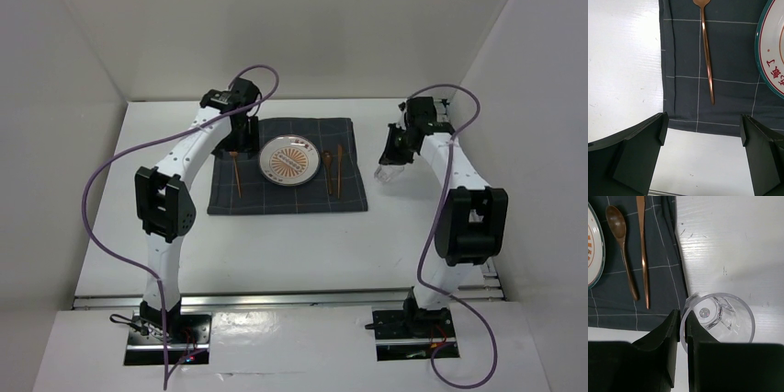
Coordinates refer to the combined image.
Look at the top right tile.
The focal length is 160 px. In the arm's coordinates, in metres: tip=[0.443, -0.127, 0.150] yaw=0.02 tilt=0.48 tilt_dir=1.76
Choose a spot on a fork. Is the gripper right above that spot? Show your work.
Fork: pixel (706, 56)
Spot straight below the gripper: (713, 78)
Gap right in the picture ≈ -0.010 m
Gap up in the picture ≈ 0.036 m
Picture right, in the arm's axes = (cos(yaw), sin(yaw)) = (cos(0.02), sin(0.02)) = (1.000, 0.020)
Picture up, in the arm's axes = (-sin(yaw), cos(yaw)) = (-0.020, 1.000)
Move = gap right · picture right + gap up · picture up = -0.010 · (1.000, 0.020) + 0.036 · (-0.020, 1.000) = (-0.011, 0.036) m
Target = tip + move = (0.443, -0.127) + (-0.011, 0.036) = (0.432, -0.091) m
Length of the move = √((-0.011)² + 0.036²) = 0.038 m
Lined up (within 0.02 m)? 0.038 ≥ 0.02, so no
